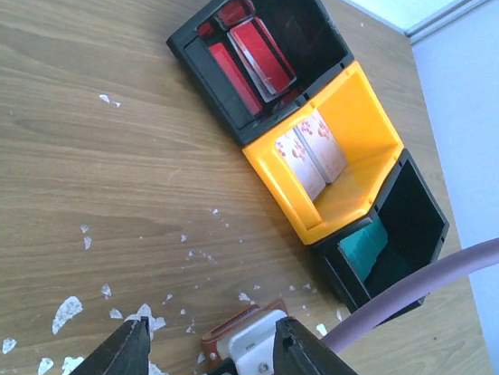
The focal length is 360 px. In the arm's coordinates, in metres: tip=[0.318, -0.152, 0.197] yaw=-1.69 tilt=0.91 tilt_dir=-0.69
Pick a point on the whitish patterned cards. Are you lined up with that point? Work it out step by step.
Whitish patterned cards: pixel (315, 157)
Where the gripper would land if lowered straight down: (57, 327)
Error right in the image ~ 0.272 m
Error up in the image ~ 0.190 m
Image right, in the arm's axes = (cos(yaw), sin(yaw)) = (cos(-1.69), sin(-1.69)) = (-0.119, -0.993)
Image up, in the arm's axes = (-sin(yaw), cos(yaw)) = (0.993, -0.119)
Move = error right * image right + error up * image up = 0.272 * (-0.119, -0.993) + 0.190 * (0.993, -0.119) = (0.156, -0.293) m
New position = tip + move = (0.318, -0.152) + (0.156, -0.293) = (0.474, -0.445) m
Length of the move = sqrt(0.156**2 + (-0.293)**2) = 0.332 m
Lined up (within 0.02 m)? 0.332 >= 0.02, so no
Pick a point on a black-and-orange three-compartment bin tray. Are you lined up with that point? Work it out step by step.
Black-and-orange three-compartment bin tray: pixel (363, 128)
Where the gripper would land if lowered straight down: (57, 327)
Error right in the image ~ 0.316 m
Error up in the image ~ 0.223 m
Image right, in the arm's axes = (cos(yaw), sin(yaw)) = (cos(-1.69), sin(-1.69)) = (-0.119, -0.993)
Image up, in the arm's axes = (-sin(yaw), cos(yaw)) = (0.993, -0.119)
Move = error right * image right + error up * image up = 0.316 * (-0.119, -0.993) + 0.223 * (0.993, -0.119) = (0.184, -0.340) m
New position = tip + move = (0.318, -0.152) + (0.184, -0.340) = (0.502, -0.492) m
Length of the move = sqrt(0.184**2 + (-0.340)**2) = 0.387 m
Lined up (within 0.02 m)? 0.387 >= 0.02, so no
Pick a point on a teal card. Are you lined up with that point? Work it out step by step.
Teal card: pixel (362, 247)
Where the gripper would land if lowered straight down: (57, 327)
Error right in the image ~ 0.350 m
Error up in the image ~ 0.086 m
Image right, in the arm's axes = (cos(yaw), sin(yaw)) = (cos(-1.69), sin(-1.69)) = (-0.119, -0.993)
Image up, in the arm's axes = (-sin(yaw), cos(yaw)) = (0.993, -0.119)
Move = error right * image right + error up * image up = 0.350 * (-0.119, -0.993) + 0.086 * (0.993, -0.119) = (0.044, -0.358) m
New position = tip + move = (0.318, -0.152) + (0.044, -0.358) = (0.362, -0.510) m
Length of the move = sqrt(0.044**2 + (-0.358)**2) = 0.361 m
Lined up (within 0.02 m)? 0.361 >= 0.02, so no
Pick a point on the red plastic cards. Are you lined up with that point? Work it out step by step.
Red plastic cards: pixel (257, 57)
Where the gripper would land if lowered straight down: (57, 327)
Error right in the image ~ 0.184 m
Error up in the image ~ 0.292 m
Image right, in the arm's axes = (cos(yaw), sin(yaw)) = (cos(-1.69), sin(-1.69)) = (-0.119, -0.993)
Image up, in the arm's axes = (-sin(yaw), cos(yaw)) = (0.993, -0.119)
Move = error right * image right + error up * image up = 0.184 * (-0.119, -0.993) + 0.292 * (0.993, -0.119) = (0.268, -0.217) m
New position = tip + move = (0.318, -0.152) + (0.268, -0.217) = (0.586, -0.369) m
Length of the move = sqrt(0.268**2 + (-0.217)**2) = 0.345 m
Lined up (within 0.02 m)? 0.345 >= 0.02, so no
